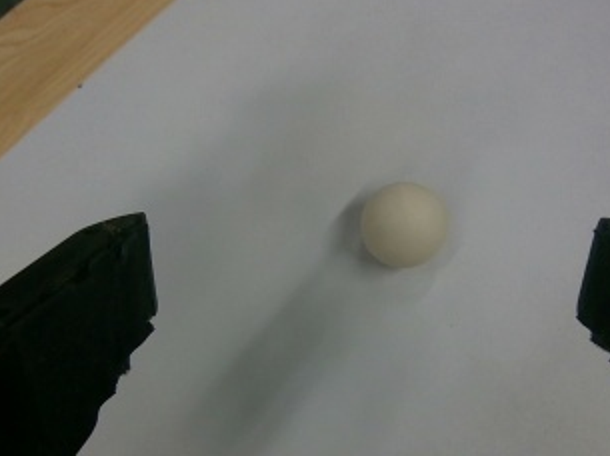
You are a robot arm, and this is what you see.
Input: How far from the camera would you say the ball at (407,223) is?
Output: Its depth is about 18.6 centimeters.
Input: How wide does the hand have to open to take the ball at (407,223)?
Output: Just about 3.9 centimeters.
